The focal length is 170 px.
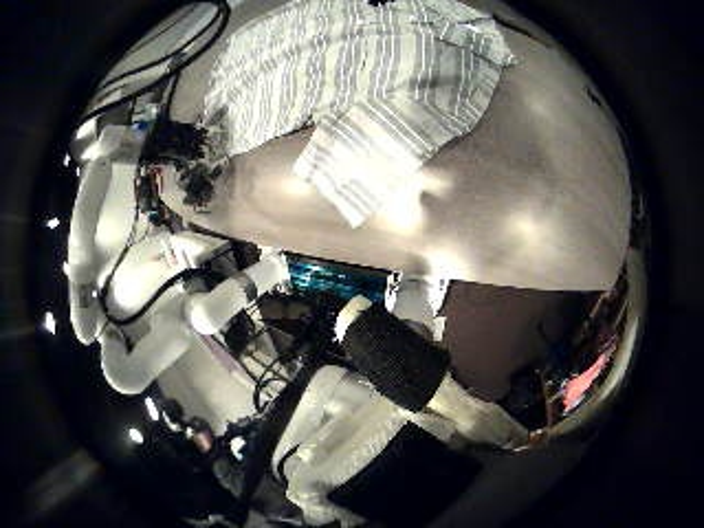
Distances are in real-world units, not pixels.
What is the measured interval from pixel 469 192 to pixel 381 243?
0.158 metres

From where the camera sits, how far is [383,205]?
0.251 m

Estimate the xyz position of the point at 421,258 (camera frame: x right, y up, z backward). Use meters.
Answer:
(0.124, 0.002, -0.261)

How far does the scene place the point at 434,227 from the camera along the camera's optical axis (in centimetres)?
23.1

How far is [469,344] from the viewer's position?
3.597 ft

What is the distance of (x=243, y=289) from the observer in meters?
0.414

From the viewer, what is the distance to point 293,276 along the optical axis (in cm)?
54.7

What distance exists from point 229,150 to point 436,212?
0.469 metres

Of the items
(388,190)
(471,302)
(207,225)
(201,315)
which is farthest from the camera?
(471,302)

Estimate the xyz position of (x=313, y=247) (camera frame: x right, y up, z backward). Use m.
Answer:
(-0.070, 0.026, -0.346)

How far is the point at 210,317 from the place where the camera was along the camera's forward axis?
30.7 centimetres

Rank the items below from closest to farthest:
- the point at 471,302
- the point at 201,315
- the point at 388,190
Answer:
the point at 388,190, the point at 201,315, the point at 471,302

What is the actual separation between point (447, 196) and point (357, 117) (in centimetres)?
17.4

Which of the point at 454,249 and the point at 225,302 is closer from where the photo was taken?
the point at 454,249

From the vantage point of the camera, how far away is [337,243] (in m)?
0.316

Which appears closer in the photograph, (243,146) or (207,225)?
(243,146)

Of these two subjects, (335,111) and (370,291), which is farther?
(370,291)

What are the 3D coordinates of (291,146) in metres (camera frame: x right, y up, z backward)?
(-0.104, 0.214, -0.267)

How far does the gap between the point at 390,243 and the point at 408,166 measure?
124 millimetres

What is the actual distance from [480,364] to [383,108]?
1952mm

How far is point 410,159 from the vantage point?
19.5 centimetres

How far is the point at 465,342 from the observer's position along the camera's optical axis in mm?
1110

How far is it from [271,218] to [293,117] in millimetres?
222
